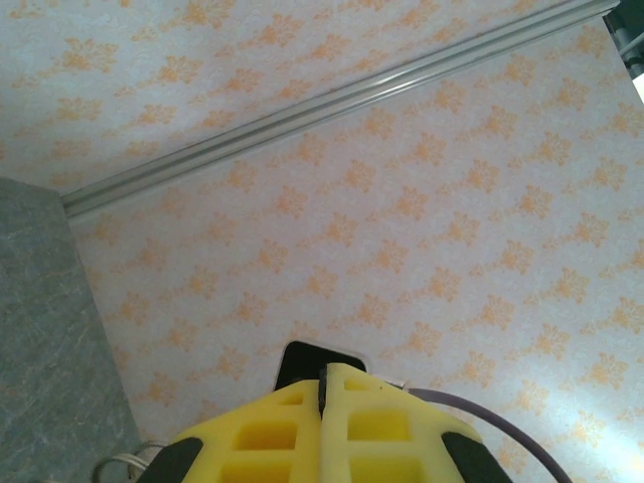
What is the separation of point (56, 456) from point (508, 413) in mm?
622

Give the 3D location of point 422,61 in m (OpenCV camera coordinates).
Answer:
(0.168, -0.289, 0.629)

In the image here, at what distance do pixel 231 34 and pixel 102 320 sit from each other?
505 mm

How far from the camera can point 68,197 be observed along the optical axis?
0.641 m

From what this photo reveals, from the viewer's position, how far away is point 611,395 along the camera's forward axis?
1.998ft

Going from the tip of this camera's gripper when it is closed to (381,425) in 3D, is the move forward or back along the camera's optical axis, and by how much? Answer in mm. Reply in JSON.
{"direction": "back", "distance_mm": 22}

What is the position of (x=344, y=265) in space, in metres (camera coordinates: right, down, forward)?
(0.045, 0.037, 0.648)

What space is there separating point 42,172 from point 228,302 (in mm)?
327

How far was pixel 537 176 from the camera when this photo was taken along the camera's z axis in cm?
63.8

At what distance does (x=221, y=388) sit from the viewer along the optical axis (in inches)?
25.37

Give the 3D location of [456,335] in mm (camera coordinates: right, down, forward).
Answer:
(223, 149, 631)

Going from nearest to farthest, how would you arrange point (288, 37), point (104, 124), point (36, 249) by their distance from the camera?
1. point (288, 37)
2. point (104, 124)
3. point (36, 249)

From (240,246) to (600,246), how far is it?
1.894 feet

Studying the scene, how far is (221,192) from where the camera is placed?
2.178 feet

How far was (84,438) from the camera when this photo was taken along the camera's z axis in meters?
0.493

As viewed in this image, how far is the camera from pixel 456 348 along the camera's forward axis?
0.630m

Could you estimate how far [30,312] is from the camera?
1.583 feet

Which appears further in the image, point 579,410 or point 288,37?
point 579,410

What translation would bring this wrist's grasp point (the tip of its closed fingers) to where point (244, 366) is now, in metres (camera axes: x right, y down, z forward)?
(-0.121, 0.168, 0.552)

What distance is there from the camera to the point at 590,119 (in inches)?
25.08

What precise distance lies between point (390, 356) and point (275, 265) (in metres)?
0.239

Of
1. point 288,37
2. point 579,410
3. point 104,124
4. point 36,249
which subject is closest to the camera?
point 288,37

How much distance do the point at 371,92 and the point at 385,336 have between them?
0.396 meters

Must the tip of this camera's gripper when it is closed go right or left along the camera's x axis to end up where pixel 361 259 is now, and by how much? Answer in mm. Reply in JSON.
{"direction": "right", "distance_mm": 72}

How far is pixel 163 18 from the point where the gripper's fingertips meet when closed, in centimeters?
39.3

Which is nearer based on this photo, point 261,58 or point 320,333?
point 261,58

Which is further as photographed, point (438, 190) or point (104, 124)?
point (438, 190)
